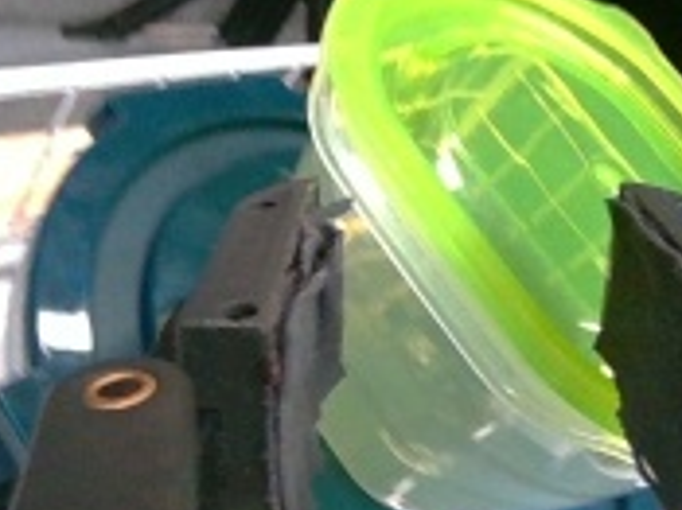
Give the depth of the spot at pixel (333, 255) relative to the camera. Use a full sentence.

The distance from the camera to the spot at pixel (333, 255) is 0.098 m.

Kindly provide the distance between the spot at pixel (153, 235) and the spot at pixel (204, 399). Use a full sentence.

Between the spot at pixel (153, 235) and the spot at pixel (204, 399), the distance is 0.085 m.

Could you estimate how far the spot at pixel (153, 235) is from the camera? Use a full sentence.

The spot at pixel (153, 235) appears at a camera distance of 0.157 m.

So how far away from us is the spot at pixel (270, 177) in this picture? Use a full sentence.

From the viewpoint of this photo, the spot at pixel (270, 177) is 0.185 m away.

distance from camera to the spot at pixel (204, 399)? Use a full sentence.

Seen from the camera, the spot at pixel (204, 399) lies at a depth of 0.077 m.

